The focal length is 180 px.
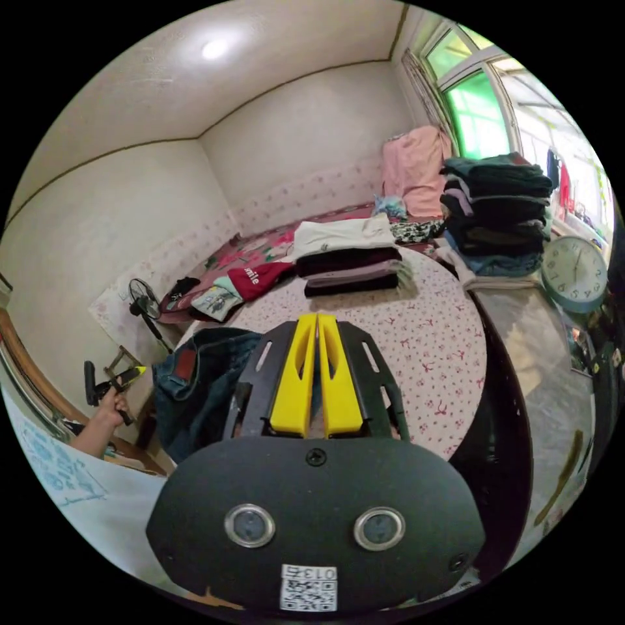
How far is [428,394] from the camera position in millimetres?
307

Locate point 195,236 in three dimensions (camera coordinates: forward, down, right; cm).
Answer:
(197.6, -107.8, -155.5)

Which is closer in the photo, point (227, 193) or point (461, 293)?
point (461, 293)

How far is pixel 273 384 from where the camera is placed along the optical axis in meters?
0.073

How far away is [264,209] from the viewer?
95.57 inches

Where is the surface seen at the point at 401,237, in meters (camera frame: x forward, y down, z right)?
(0.950, -0.477, 0.521)

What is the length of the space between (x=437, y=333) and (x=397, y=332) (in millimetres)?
105

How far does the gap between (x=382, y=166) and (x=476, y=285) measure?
2.216m

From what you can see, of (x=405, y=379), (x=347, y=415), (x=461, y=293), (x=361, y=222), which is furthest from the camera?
(x=361, y=222)

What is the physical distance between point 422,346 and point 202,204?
9.639 ft

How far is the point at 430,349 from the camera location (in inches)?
14.84

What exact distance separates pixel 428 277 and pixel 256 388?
0.675 meters

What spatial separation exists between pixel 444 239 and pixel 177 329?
2.336 metres

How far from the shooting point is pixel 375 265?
524 millimetres

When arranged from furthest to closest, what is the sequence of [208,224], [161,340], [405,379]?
1. [208,224]
2. [161,340]
3. [405,379]

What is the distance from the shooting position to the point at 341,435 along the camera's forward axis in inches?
2.32

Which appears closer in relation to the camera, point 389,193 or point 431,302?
point 431,302

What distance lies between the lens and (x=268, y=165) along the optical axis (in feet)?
6.519

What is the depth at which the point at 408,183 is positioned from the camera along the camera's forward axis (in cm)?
121.1

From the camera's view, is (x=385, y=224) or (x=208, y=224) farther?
(x=208, y=224)

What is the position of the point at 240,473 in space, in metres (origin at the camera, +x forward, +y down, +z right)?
(0.039, 0.045, -0.021)

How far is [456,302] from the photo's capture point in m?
0.441

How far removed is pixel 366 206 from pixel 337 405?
2.445m
